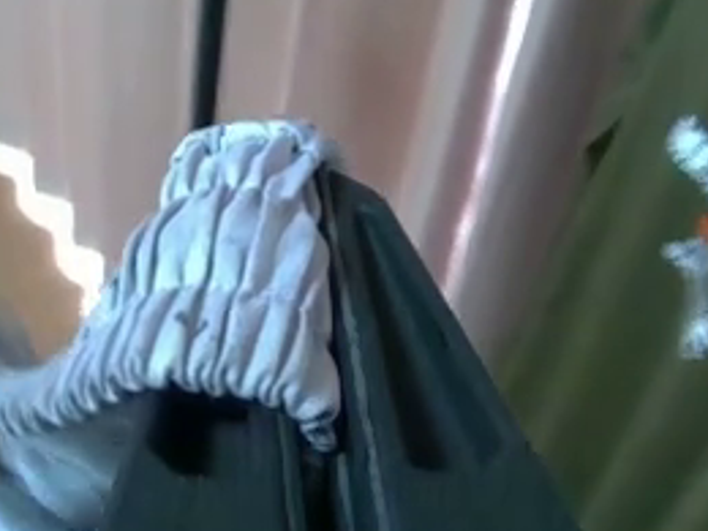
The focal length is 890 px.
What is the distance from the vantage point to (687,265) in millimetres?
617

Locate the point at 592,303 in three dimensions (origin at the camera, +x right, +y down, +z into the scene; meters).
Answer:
(0.171, 0.027, 0.676)

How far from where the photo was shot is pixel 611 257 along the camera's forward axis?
64.9 cm

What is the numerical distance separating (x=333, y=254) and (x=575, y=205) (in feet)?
1.884

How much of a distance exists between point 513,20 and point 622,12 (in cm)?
7.4

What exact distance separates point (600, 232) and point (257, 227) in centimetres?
57.0

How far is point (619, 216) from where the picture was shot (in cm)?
63.2

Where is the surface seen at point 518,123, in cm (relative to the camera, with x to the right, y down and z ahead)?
(11.5, -10.2, 64.9)

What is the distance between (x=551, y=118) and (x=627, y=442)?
25.6 cm

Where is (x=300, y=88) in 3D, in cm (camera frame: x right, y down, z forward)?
(-4.7, -15.4, 76.6)

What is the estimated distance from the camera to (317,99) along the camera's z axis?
2.438 ft

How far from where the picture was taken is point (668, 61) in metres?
0.564

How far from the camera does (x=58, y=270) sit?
1400mm

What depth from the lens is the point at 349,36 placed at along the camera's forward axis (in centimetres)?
68.2

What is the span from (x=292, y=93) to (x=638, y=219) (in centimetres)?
31.9

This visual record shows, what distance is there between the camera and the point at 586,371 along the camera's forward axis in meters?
0.705

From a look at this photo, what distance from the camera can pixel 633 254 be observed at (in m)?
0.637

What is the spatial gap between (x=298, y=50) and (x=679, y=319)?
1.219ft
